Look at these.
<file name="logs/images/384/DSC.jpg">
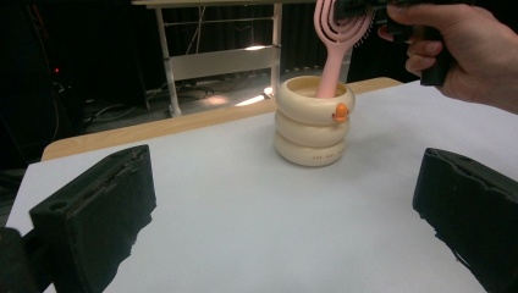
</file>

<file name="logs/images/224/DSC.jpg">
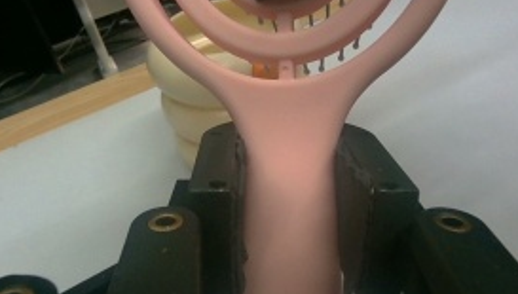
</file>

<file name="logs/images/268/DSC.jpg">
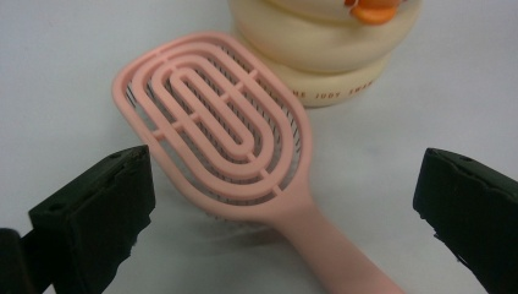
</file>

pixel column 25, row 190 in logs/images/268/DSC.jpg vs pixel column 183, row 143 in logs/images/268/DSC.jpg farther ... pixel column 25, row 190 in logs/images/268/DSC.jpg
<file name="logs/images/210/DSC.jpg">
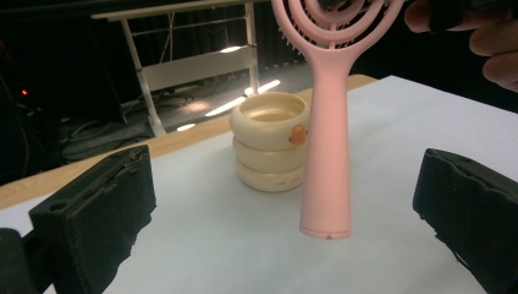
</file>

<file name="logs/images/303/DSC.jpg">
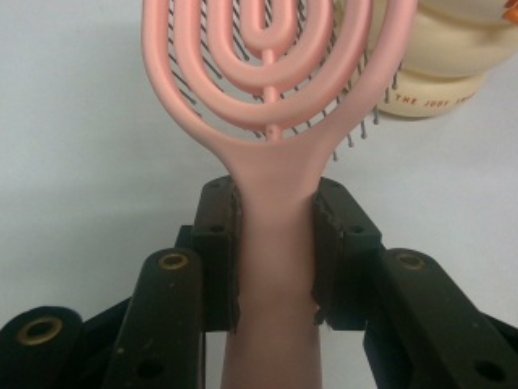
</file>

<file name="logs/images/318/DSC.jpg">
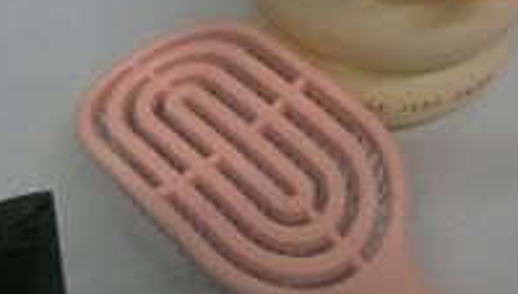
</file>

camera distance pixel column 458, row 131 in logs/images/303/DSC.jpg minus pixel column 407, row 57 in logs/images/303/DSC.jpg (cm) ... 4.4
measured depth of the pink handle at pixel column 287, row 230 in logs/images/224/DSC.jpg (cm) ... 9.0
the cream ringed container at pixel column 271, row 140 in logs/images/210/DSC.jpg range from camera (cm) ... 28.3
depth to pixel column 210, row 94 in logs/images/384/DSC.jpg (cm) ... 212.1
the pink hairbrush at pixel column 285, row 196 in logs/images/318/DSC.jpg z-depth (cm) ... 16.9
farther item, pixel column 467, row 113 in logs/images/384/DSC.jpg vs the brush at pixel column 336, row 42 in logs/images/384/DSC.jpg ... pixel column 467, row 113 in logs/images/384/DSC.jpg
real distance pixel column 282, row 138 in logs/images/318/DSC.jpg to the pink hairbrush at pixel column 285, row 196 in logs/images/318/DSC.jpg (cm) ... 2.0
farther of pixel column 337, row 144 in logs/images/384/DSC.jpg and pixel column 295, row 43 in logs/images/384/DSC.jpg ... pixel column 295, row 43 in logs/images/384/DSC.jpg
